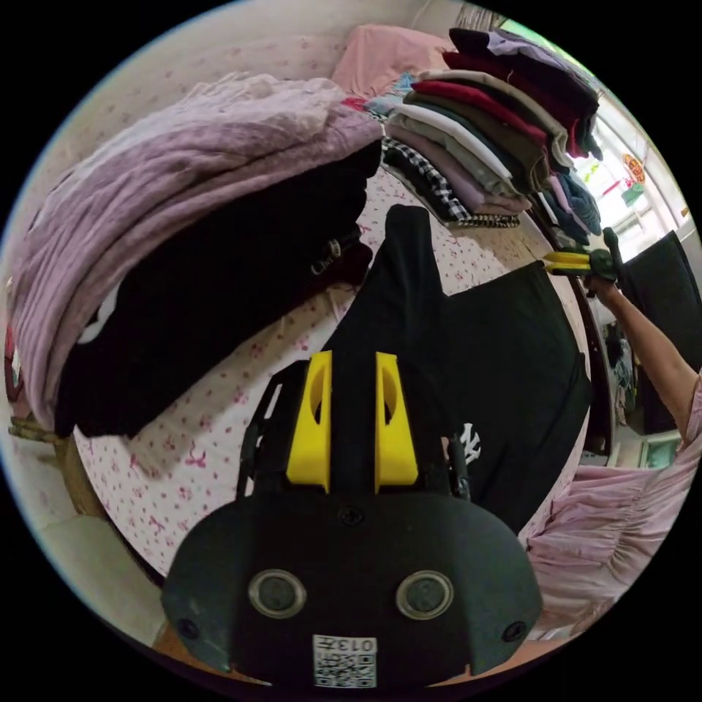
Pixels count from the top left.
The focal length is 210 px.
**From the camera, how far is pixel (257,330) (centimetres)?**
I'd say 20.9 cm.

**Which sits closer to the camera, pixel (505,221) or pixel (459,400), in this frame?**
That's pixel (459,400).

**How far back from the lens is pixel (467,431) (centimetres)?**
23.7 cm.

**Of pixel (453,314) and pixel (188,263), is the latter farther from the camera? (yes/no)**
no

**Would you say pixel (485,469) sits under 10 cm away from the camera? (yes/no)**
no

**If you stretched a string from pixel (188,263) straight to pixel (459,400), how long would it be (centimetres)?**
Looks like 30.9 cm.

**Distance from pixel (257,330) to pixel (485,469) (centimetres)?**
Roughly 35.5 cm.

